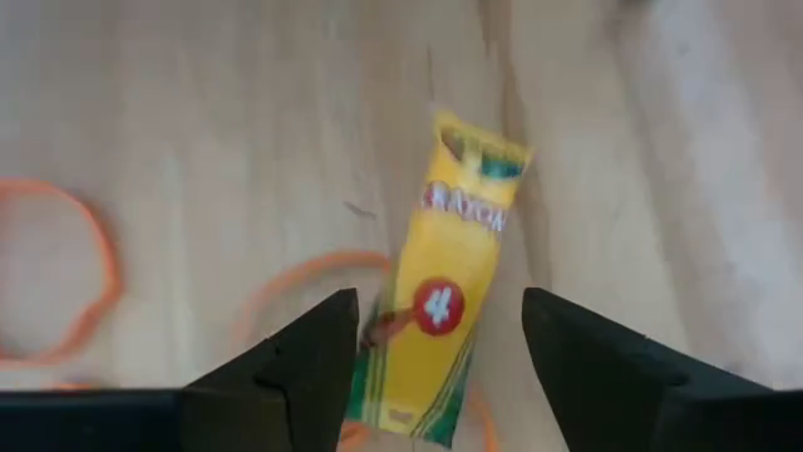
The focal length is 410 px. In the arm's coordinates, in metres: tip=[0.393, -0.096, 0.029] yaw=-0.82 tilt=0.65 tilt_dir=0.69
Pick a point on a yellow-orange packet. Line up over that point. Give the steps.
Yellow-orange packet: pixel (448, 271)
Going straight down, the gripper lands at: (442, 300)
Gap right in the image: about 0.001 m
Gap up in the image: about 0.007 m
Image right, in the arm's axes = (cos(yaw), sin(yaw)) = (cos(-0.82), sin(-0.82)) = (0.682, -0.731)
Image up, in the arm's axes = (-sin(yaw), cos(yaw)) = (0.731, 0.682)
Move = gap right * image right + gap up * image up = 0.001 * (0.682, -0.731) + 0.007 * (0.731, 0.682) = (0.006, 0.004) m
New position = tip + move = (0.393, -0.096) + (0.006, 0.004) = (0.399, -0.092) m
Length of the move = sqrt(0.006^2 + 0.004^2) = 0.007 m
Lined up before moving (within 0.02 m)? 0.007 < 0.02, so yes
